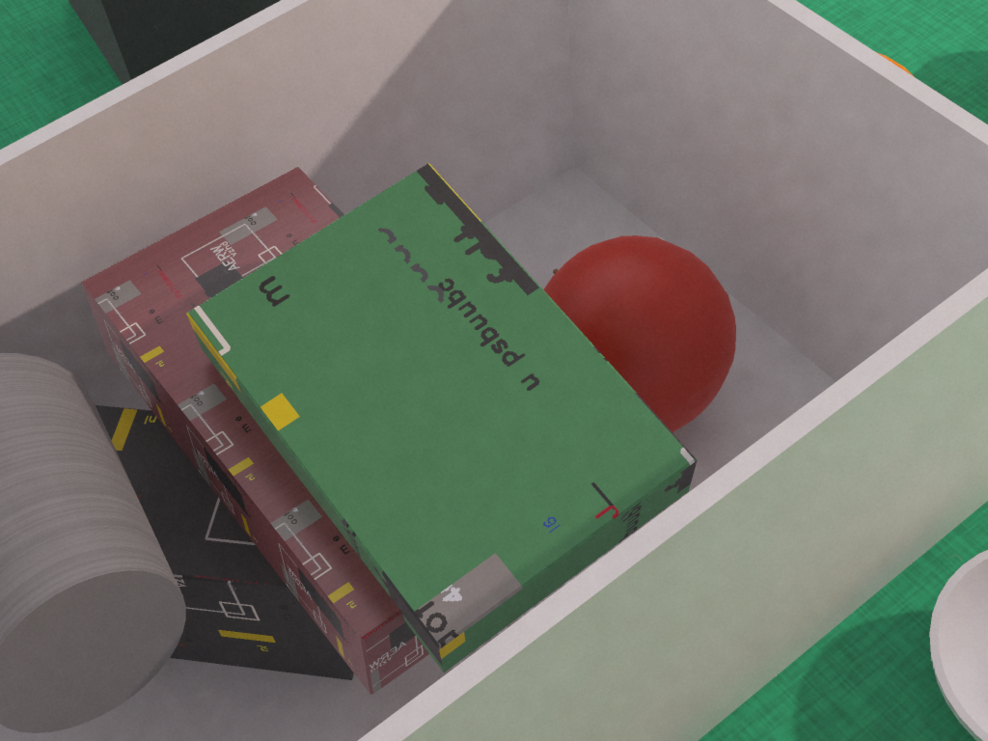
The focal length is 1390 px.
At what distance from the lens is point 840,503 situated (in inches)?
17.24

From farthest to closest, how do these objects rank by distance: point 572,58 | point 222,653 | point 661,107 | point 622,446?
1. point 572,58
2. point 661,107
3. point 222,653
4. point 622,446

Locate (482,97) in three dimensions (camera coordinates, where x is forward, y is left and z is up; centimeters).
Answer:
(60.6, 0.5, 11.9)

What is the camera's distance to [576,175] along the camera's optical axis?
0.678m

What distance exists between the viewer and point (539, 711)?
38.4 centimetres

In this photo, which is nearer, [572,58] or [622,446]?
[622,446]

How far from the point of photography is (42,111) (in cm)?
74.1

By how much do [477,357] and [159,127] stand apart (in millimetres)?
157

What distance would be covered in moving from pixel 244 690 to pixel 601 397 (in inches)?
7.79

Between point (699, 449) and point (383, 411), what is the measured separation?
0.628ft

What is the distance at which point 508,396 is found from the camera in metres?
0.432

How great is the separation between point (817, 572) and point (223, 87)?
10.79 inches

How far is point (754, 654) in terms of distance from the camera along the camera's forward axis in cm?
48.3

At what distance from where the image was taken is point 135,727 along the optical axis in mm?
524

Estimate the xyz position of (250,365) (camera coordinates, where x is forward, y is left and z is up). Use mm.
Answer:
(439, 77, 2)

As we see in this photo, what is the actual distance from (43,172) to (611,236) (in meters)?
0.271

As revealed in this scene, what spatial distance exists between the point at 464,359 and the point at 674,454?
7.2 cm

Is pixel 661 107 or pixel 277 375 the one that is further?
pixel 661 107

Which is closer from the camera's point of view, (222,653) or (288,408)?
(288,408)

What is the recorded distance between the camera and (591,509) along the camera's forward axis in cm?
41.4

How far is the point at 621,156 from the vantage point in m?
0.638

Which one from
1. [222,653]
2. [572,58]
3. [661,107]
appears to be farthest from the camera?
[572,58]

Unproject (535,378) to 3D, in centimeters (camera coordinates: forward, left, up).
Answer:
(43.4, -1.3, -0.3)
